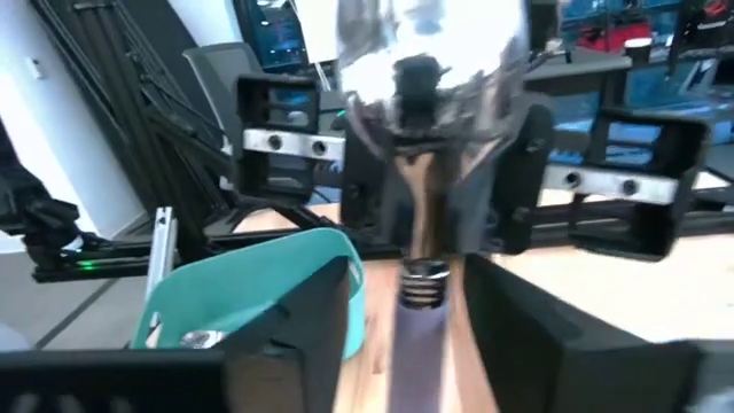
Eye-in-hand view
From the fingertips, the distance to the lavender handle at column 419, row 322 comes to 1.6 centimeters.
